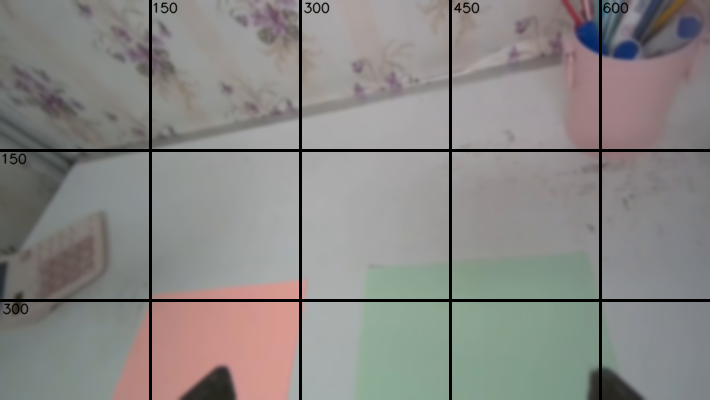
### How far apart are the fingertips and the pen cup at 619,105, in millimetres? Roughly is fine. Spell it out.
three hundred nine millimetres

